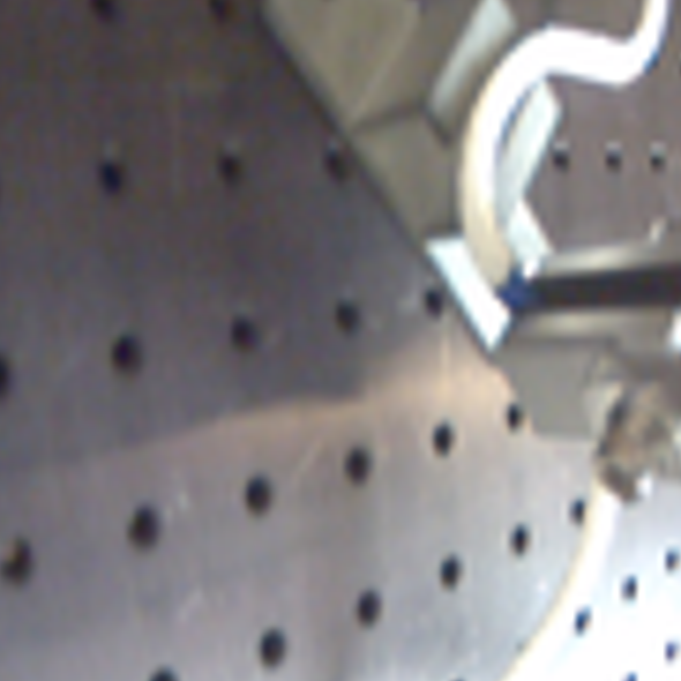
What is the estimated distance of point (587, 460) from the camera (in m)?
0.208

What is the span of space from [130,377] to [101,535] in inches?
0.86

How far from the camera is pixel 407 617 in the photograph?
17.3 cm

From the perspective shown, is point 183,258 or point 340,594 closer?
point 183,258

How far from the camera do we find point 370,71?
0.529ft

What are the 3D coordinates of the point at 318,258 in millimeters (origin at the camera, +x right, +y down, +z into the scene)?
(-5, -12, 159)

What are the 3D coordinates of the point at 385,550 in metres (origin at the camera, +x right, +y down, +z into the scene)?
(0.010, 0.034, 0.169)

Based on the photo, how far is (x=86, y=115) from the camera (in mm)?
131

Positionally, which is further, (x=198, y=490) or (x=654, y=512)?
(x=654, y=512)

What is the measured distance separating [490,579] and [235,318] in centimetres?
8.1

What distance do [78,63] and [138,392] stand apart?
4.5cm

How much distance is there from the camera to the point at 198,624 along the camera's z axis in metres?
0.144

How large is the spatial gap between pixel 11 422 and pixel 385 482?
8.0 cm

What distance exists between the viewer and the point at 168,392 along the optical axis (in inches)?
5.55

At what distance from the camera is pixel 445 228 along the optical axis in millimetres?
164

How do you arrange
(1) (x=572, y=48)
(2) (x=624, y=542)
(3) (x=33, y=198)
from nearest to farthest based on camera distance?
1. (3) (x=33, y=198)
2. (1) (x=572, y=48)
3. (2) (x=624, y=542)

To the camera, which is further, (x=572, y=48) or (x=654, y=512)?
(x=654, y=512)

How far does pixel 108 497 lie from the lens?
0.441ft

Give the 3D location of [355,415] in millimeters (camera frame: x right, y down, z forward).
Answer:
(3, 12, 164)

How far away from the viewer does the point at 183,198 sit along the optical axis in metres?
0.142

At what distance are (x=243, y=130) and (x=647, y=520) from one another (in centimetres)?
15.5

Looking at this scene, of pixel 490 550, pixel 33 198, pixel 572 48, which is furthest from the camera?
pixel 490 550
